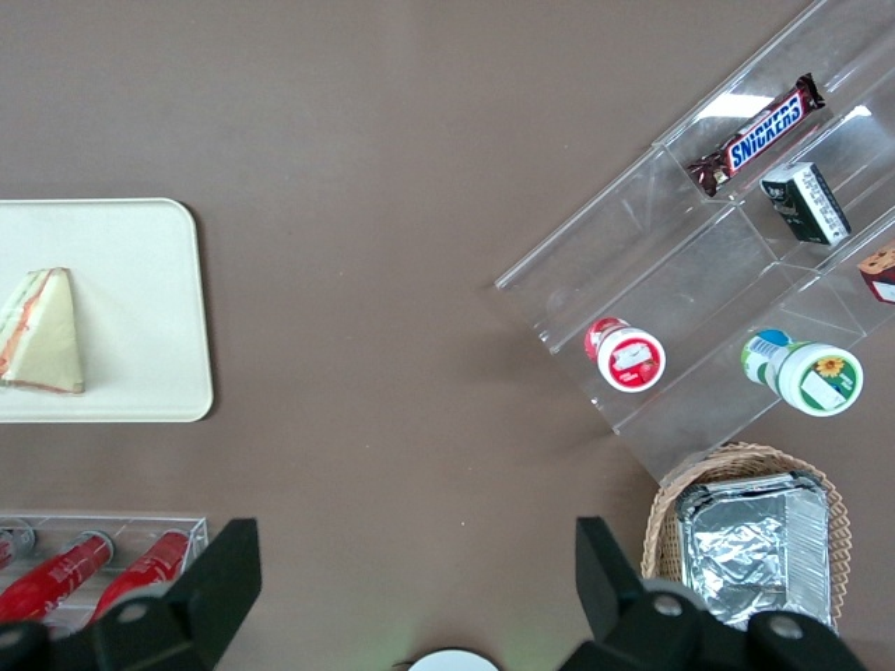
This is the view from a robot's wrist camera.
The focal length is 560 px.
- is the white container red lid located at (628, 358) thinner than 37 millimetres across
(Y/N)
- N.
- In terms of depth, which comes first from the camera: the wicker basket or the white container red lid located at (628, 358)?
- The white container red lid.
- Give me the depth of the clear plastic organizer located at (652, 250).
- Roughly 599 millimetres.
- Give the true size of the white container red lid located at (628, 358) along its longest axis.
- Roughly 70 millimetres.
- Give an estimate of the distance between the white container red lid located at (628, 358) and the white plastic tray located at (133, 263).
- Roughly 536 millimetres.
